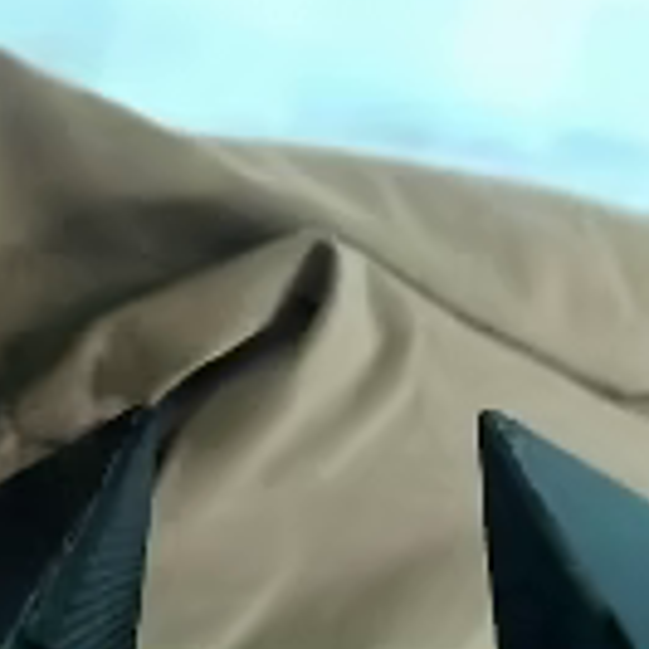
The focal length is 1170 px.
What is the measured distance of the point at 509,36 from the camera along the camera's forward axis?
9.65 inches

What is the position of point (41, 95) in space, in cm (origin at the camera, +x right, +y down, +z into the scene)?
(-4.4, -3.6, 18.2)

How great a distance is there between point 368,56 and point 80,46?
6.1 centimetres

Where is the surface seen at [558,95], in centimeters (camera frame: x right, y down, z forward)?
(5.3, -5.2, 26.3)

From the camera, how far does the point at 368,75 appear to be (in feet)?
0.741

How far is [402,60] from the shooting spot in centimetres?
22.9

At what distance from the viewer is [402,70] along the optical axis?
230 mm

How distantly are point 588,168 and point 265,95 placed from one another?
0.102m

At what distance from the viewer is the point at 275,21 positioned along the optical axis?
20.7cm

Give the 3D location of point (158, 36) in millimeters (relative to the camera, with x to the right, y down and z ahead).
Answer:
(-28, -48, 194)

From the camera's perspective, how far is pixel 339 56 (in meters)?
0.219

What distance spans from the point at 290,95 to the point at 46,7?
5.3 centimetres

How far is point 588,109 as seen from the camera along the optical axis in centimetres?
27.2

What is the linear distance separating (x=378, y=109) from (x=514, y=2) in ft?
0.129

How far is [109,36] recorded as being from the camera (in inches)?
7.40

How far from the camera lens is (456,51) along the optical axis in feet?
0.779
